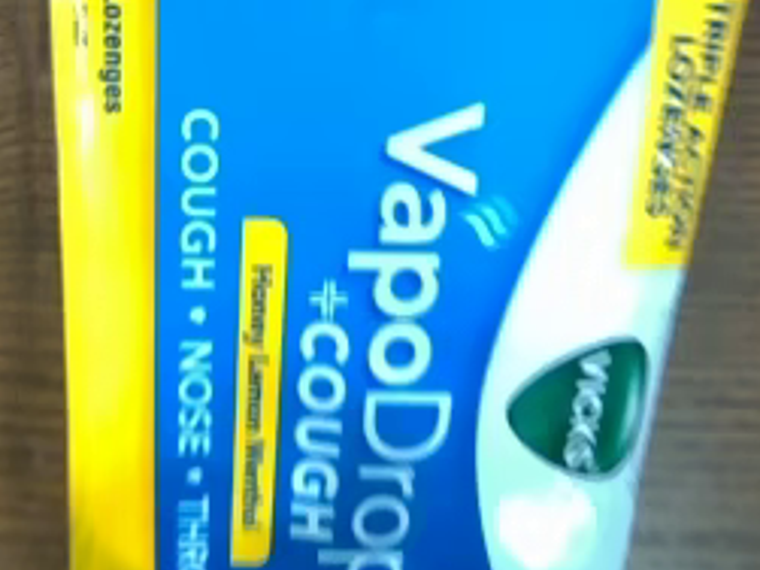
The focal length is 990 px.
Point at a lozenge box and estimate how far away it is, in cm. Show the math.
Pixel: (364, 328)
Edges: (65, 324), (670, 324)
Size in the image = 670 − 65 = 605 px
True size ≈ 7.7 cm
Depth = focal length × true size / size in the image = 990 × 7.7 / 605 = 12.6 cm
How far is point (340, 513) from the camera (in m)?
0.133
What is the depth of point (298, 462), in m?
0.130
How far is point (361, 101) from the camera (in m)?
0.113
